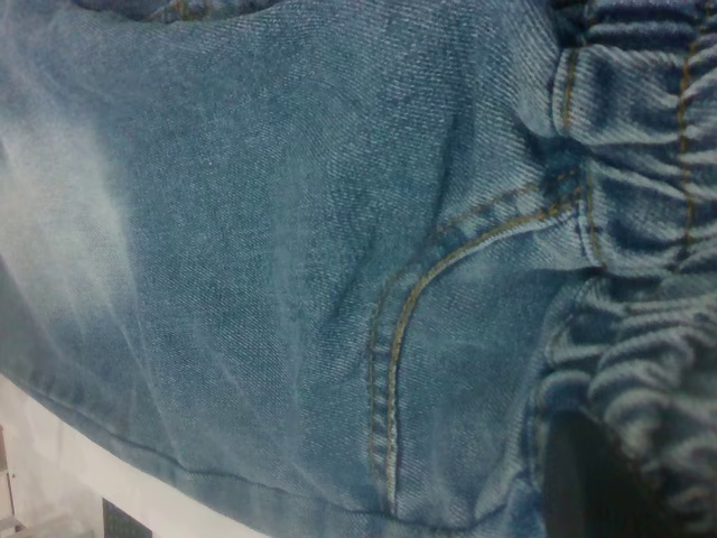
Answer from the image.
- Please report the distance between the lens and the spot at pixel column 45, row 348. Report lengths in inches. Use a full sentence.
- Relative to the camera, the spot at pixel column 45, row 348 sits at a depth of 14.3 inches.
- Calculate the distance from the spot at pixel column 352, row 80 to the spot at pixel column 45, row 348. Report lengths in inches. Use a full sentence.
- The distance separating the spot at pixel column 352, row 80 and the spot at pixel column 45, row 348 is roughly 10.4 inches.
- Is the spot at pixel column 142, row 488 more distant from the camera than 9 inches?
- yep
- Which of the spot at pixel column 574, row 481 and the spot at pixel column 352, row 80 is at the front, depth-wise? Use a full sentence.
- Of the spot at pixel column 574, row 481 and the spot at pixel column 352, row 80, the shallower in depth is the spot at pixel column 574, row 481.
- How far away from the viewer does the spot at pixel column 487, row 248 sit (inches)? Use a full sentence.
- The spot at pixel column 487, row 248 has a depth from the camera of 6.2 inches.
